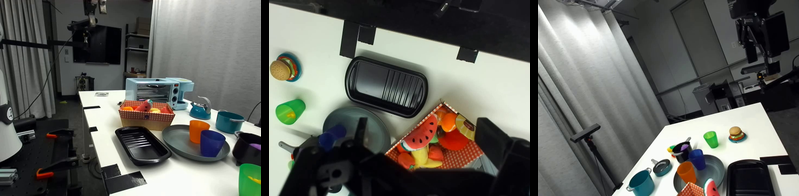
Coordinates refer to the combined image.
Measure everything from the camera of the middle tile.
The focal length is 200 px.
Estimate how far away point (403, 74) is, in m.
0.61
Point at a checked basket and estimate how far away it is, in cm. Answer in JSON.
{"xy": [461, 157], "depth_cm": 58.0}
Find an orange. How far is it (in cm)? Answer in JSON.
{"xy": [449, 122], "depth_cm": 53.4}
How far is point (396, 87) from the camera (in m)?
0.64
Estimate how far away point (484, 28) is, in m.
1.18
